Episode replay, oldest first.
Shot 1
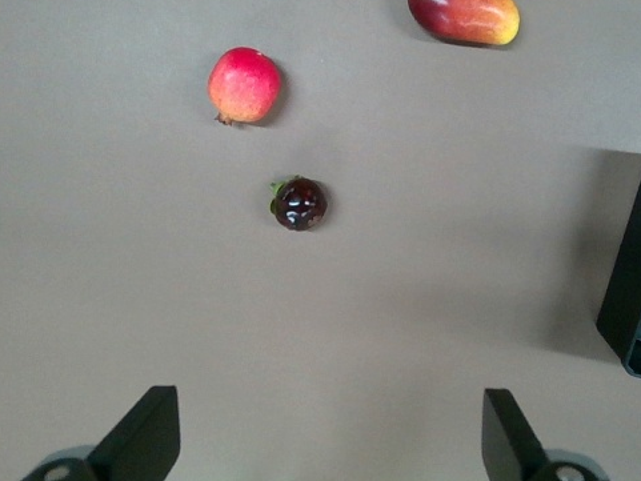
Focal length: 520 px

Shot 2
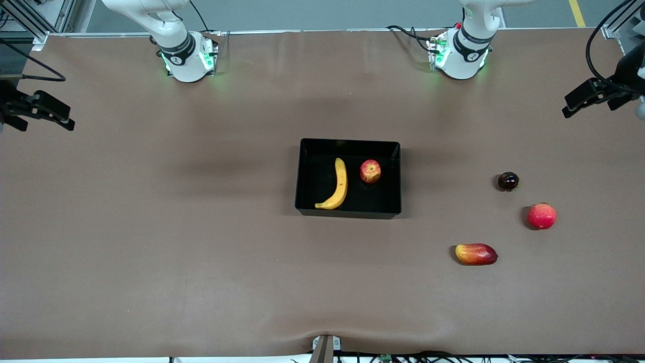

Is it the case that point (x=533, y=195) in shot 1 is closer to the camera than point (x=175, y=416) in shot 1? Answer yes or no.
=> no
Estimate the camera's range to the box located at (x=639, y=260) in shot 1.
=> That's 53.6 cm.
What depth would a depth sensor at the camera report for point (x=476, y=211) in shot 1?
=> 59.9 cm.
